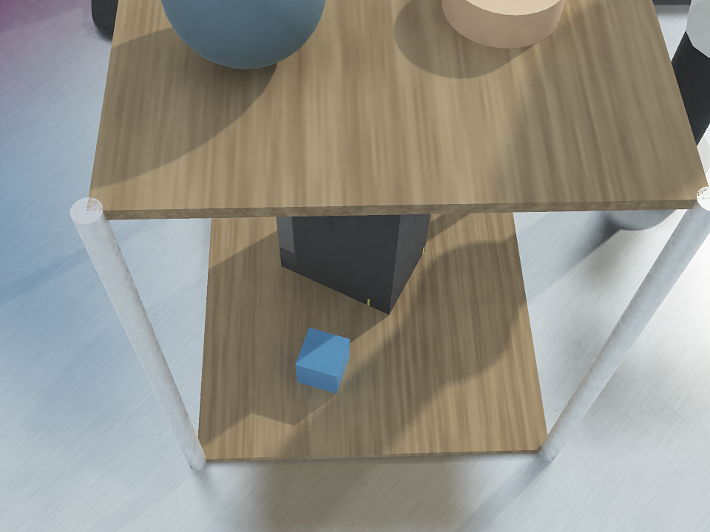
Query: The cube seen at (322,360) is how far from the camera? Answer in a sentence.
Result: The distance from the camera to the cube seen at (322,360) is 58.6 centimetres.
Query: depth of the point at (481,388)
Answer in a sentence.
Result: The point at (481,388) has a depth from the camera of 61.0 centimetres.
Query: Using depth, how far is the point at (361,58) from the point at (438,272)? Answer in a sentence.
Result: The segment joining the point at (361,58) and the point at (438,272) has a length of 31.2 centimetres.
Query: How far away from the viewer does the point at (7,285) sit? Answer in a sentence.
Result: Relative to the camera, the point at (7,285) sits at a depth of 65.3 centimetres.
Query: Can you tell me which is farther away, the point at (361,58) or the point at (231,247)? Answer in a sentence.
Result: Of the point at (361,58) and the point at (231,247), the more distant from the viewpoint is the point at (231,247).
